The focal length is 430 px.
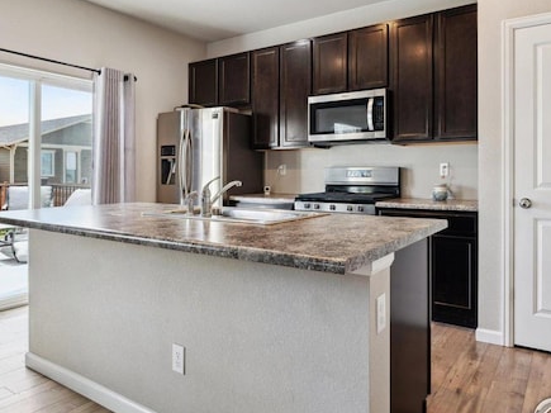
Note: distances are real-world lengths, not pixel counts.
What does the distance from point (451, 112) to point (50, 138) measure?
135 inches

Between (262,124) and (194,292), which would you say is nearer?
(194,292)

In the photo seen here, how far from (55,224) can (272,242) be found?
1011 mm

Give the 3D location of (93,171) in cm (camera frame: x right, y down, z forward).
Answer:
(-172, -33, 411)

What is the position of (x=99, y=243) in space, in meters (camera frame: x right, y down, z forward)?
(-0.83, 0.17, 2.06)

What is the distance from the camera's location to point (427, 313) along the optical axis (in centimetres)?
191

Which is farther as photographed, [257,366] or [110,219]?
[110,219]

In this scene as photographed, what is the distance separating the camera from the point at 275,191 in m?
4.78

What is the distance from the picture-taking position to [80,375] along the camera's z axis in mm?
2193

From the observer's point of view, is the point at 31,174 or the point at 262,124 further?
the point at 262,124

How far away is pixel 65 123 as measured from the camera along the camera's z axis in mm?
4021

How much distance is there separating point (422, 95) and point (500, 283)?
1544mm

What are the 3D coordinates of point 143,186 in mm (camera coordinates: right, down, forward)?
(-1390, -211, 4597)

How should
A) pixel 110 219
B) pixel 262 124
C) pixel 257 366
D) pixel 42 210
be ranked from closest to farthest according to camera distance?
pixel 257 366
pixel 110 219
pixel 42 210
pixel 262 124

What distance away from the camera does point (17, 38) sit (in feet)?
11.5

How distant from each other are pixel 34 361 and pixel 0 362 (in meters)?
0.30

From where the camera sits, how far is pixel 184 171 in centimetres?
441

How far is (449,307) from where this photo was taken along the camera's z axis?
10.3 ft

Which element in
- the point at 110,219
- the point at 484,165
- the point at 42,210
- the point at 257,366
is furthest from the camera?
the point at 484,165

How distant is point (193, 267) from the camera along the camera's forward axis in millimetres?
1699

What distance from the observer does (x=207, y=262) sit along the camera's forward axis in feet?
5.43

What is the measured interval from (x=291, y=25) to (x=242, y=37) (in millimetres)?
684

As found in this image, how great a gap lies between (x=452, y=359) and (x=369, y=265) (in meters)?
1.72
